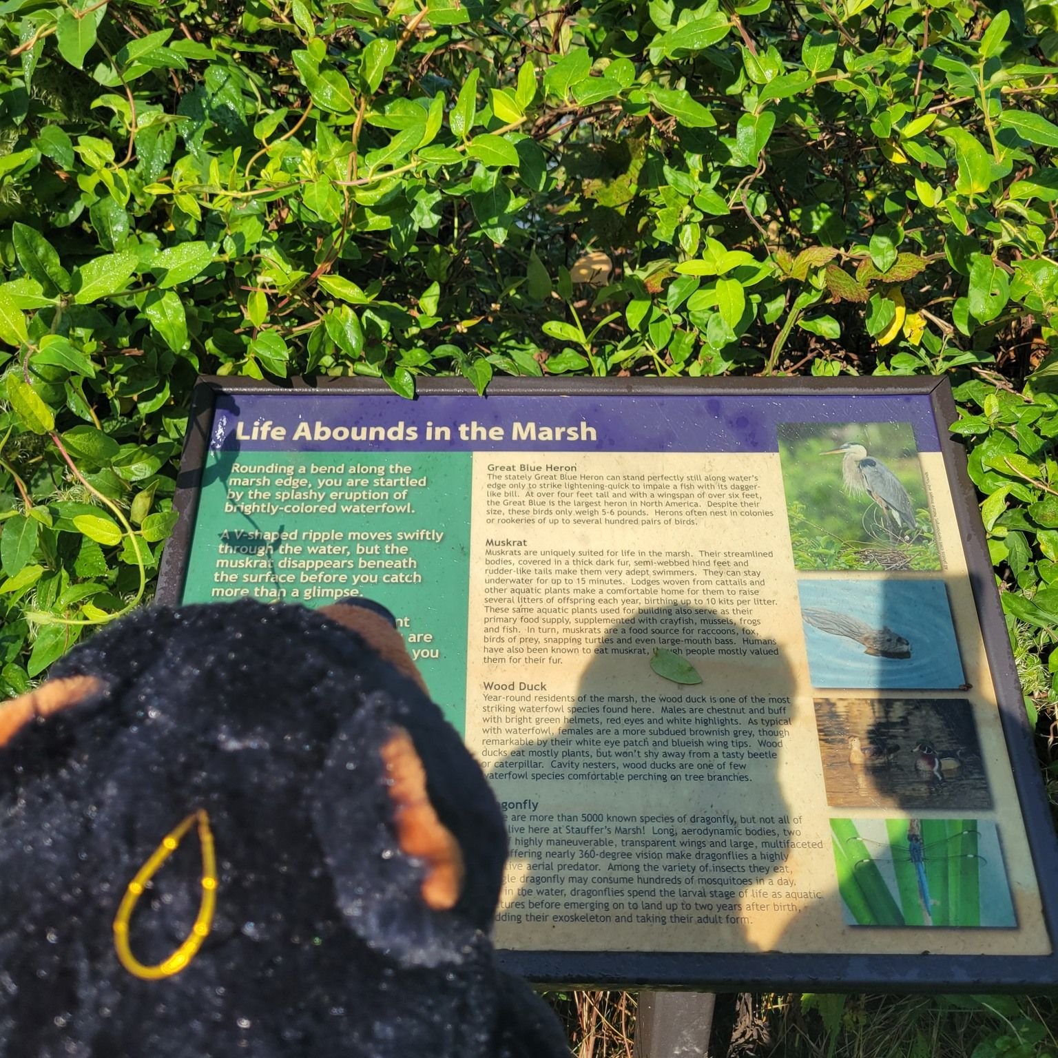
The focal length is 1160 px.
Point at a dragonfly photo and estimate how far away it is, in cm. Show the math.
Position in the image: (921, 873)
Edge pixels: (835, 860), (1008, 886)
Size in pixels = √((1008 − 835)² + (886 − 860)²) = 175 px
Real size ≈ 12.5 cm
Depth = focal length × real size / size in pixels = 1160 × 12.5 / 175 = 82.9 cm
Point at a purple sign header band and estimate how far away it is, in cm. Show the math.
Position in the image: (543, 422)
Edge pixels: (215, 428), (929, 417)
Size in pixels = √((929 − 215)² + (428 − 417)²) = 714 px
Real size ≈ 60.5 cm
Depth = focal length × real size / size in pixels = 1160 × 60.5 / 714 = 98.3 cm
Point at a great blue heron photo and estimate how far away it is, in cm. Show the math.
Position in the image: (856, 496)
Edge pixels: (791, 422), (919, 568)
Size in pixels = √((919 − 791)² + (568 − 422)²) = 194 px
Real size ≈ 16.0 cm
Depth = focal length × real size / size in pixels = 1160 × 16.0 / 194 = 95.7 cm
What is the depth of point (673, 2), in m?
0.97
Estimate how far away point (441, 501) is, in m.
0.95
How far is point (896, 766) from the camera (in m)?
0.86
